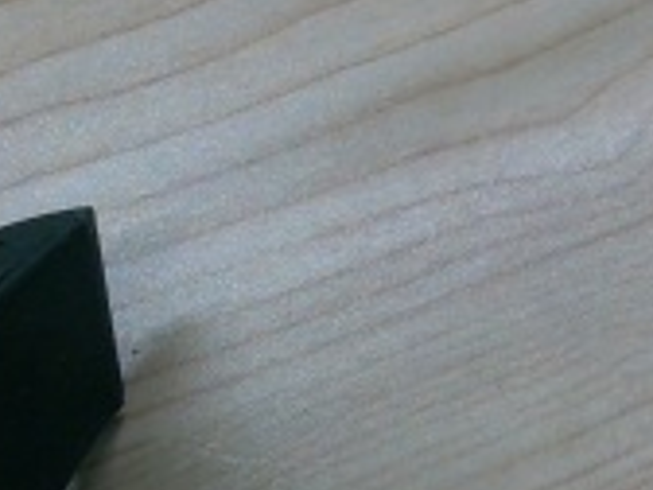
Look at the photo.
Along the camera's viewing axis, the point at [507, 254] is 122 mm out.
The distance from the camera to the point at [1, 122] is 135 mm.
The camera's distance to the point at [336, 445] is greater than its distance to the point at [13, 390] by 38 mm.
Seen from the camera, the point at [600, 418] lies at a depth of 113 mm.
